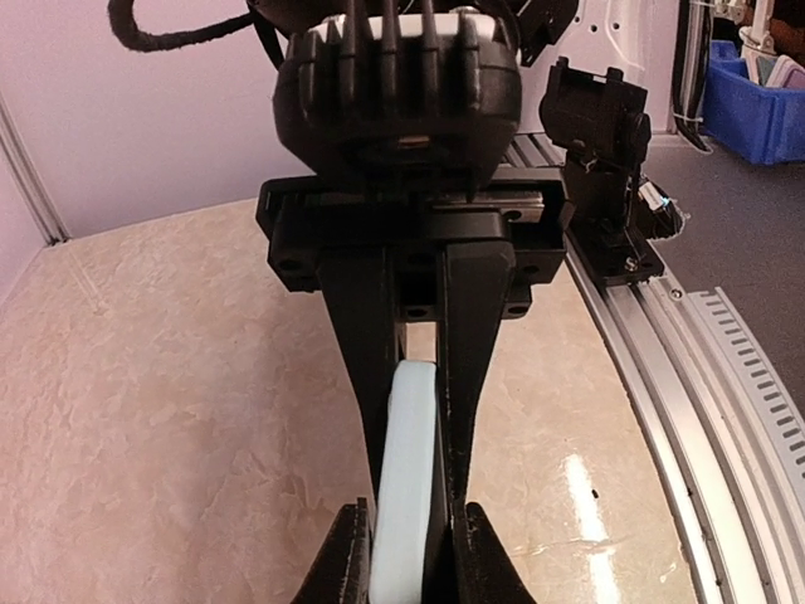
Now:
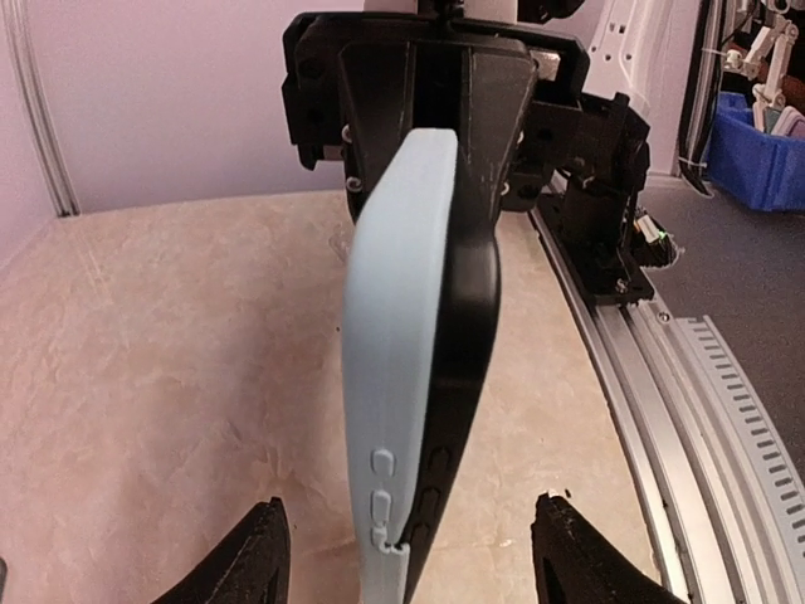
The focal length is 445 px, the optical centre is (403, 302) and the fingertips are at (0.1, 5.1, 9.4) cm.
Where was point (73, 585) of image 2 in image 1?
out of view
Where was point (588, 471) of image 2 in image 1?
[613, 468]
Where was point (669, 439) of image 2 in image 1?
[690, 424]
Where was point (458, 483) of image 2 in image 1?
[486, 494]
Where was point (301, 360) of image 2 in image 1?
[314, 379]
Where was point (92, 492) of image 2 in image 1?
[127, 542]
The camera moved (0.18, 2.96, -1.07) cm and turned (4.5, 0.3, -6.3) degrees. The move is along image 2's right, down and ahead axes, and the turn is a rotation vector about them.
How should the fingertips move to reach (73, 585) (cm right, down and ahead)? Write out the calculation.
In image 1: out of view, so can't triangulate
Depth ≈ 16.8 cm
Right of the camera ≈ -19.0 cm
Down from the camera ≈ 16.3 cm
From the fingertips = (right, down, depth) - fingertips = (-19.0, 16.3, 16.8) - (0.1, 5.1, 9.4) = (-19.1, 11.2, 7.4) cm
Between the fingers? no
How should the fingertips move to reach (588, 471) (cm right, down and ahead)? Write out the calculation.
In image 1: (613, 468)
Lens distortion: too large to triangulate
Depth ≈ 23.4 cm
Right of the camera ≈ 10.9 cm
Down from the camera ≈ 9.9 cm
From the fingertips = (right, down, depth) - fingertips = (10.9, 9.9, 23.4) - (0.1, 5.1, 9.4) = (10.8, 4.8, 14.0) cm
Between the fingers? no
